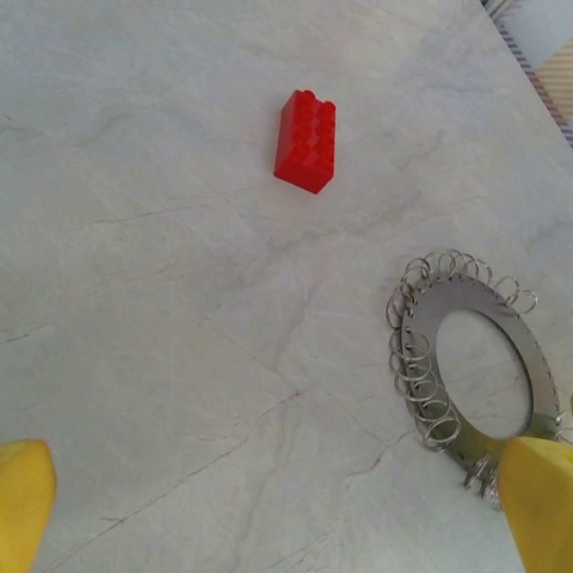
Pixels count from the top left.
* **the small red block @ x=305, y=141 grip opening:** 0.04 m.
